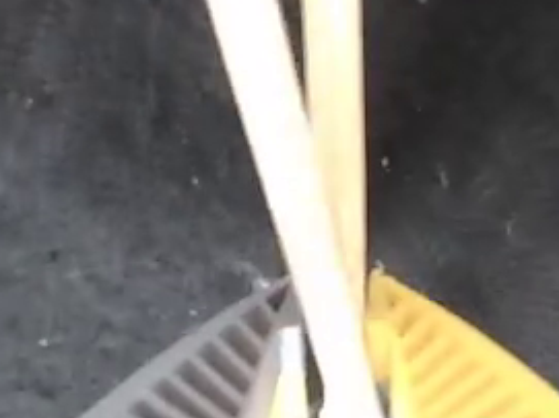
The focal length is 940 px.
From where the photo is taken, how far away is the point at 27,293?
14.3 centimetres

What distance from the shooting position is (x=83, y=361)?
149 mm

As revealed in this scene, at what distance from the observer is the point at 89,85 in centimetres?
12.5

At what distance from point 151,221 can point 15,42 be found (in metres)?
0.030

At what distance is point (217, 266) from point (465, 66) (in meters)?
0.046

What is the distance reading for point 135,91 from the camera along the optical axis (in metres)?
0.125

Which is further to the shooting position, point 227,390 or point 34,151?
point 34,151

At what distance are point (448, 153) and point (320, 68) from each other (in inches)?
1.12

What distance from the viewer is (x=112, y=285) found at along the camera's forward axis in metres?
0.141

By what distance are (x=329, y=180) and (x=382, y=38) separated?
21 mm

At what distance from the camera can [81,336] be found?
5.77 inches

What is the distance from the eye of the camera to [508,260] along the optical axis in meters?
0.133

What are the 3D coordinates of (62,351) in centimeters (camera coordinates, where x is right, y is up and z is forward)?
(-3.3, -2.1, 14.8)

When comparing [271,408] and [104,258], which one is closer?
[271,408]

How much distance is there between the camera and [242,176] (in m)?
0.130

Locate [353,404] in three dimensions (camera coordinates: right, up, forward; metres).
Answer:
(0.010, -0.025, 0.122)

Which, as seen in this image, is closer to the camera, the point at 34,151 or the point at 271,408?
the point at 271,408

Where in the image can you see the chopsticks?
(283, 68)
